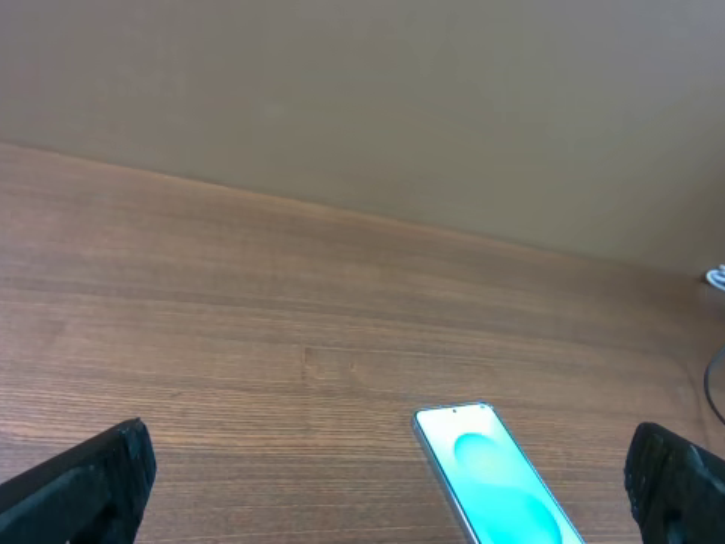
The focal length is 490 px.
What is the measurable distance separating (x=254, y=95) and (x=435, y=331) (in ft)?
1.075

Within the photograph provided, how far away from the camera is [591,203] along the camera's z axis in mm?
695

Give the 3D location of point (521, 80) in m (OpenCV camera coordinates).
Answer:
(0.195, -0.234, 0.585)

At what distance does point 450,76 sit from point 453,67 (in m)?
0.010

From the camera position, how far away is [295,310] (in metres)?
0.427

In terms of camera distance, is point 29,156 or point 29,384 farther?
point 29,156

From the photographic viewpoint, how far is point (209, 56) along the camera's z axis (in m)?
0.525

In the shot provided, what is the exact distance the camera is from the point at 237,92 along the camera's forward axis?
54.8 cm

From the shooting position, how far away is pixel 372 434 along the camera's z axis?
0.331 meters

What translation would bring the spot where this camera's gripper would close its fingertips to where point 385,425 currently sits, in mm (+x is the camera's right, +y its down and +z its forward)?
(11, 73, 246)

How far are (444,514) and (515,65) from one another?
1.650 feet

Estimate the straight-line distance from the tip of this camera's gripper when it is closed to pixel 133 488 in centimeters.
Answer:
4.8

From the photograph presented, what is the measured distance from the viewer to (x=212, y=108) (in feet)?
1.812

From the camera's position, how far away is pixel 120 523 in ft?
0.284

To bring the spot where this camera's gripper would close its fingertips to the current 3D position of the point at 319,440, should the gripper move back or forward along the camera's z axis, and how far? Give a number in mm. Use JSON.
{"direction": "forward", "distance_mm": 220}

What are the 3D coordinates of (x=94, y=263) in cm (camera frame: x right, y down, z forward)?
(-21.5, -0.7, 40.8)

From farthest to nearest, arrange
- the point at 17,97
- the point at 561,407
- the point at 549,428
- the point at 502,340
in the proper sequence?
the point at 17,97
the point at 502,340
the point at 561,407
the point at 549,428

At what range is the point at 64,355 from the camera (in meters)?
0.321

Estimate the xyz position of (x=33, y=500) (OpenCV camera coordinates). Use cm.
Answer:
(-4.3, 3.0, 6.7)

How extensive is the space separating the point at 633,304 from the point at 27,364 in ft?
2.160

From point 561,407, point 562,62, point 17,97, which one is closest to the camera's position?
point 561,407

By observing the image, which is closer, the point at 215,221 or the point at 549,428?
the point at 549,428

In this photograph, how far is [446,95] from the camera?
1.906 feet

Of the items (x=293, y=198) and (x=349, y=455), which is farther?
(x=293, y=198)

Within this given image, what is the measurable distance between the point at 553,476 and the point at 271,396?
0.207 metres

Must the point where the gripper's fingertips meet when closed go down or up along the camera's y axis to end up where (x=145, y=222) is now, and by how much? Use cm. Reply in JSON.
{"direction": "up", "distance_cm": 8.1}

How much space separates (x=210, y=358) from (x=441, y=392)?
17.6cm
